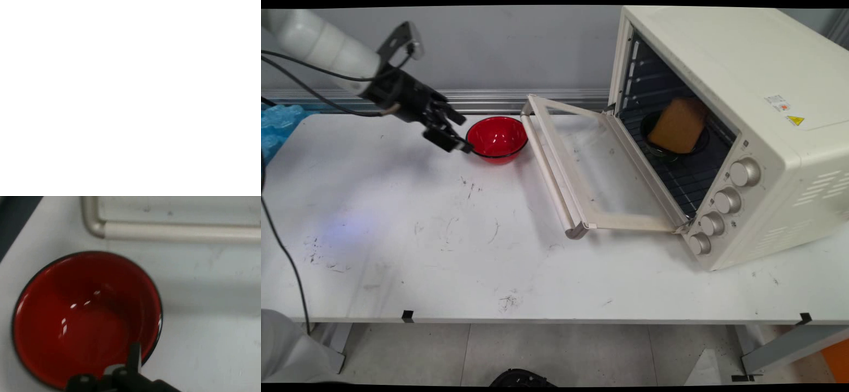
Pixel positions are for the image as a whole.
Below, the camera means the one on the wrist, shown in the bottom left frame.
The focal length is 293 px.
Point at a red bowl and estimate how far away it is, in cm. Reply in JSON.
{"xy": [87, 320], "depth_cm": 36.1}
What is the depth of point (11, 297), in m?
0.376
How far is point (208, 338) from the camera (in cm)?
35.9
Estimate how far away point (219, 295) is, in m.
0.382
